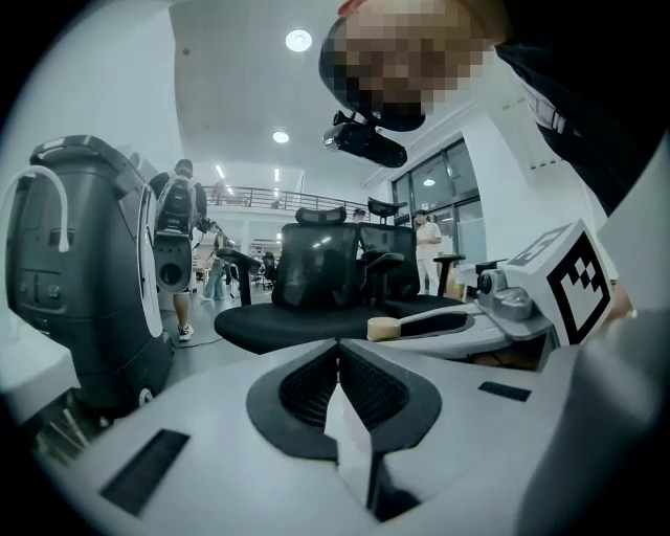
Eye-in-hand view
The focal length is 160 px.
Question: depth of the spot at pixel (264,130)
Give it in m.
Answer: 4.00 m

Question: depth from camera for the spot at pixel (385,282)
Give it in m.
Answer: 0.65 m

Question: distance camera the spot at pixel (445,166)
Give it in m.
Answer: 3.86 m

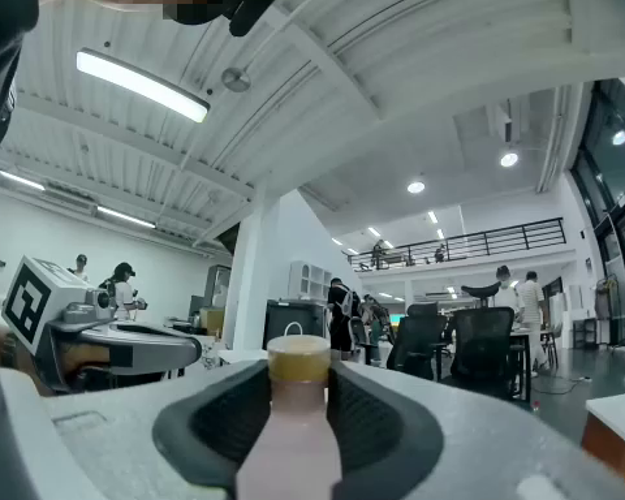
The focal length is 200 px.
Question: depth of the spot at pixel (421,164)
Give it in m.
Answer: 5.35 m

Question: depth from camera for the spot at pixel (309,160)
Give it in m.
Answer: 1.94 m

Question: distance camera the spot at pixel (307,159)
Give it in m.
Answer: 1.94 m

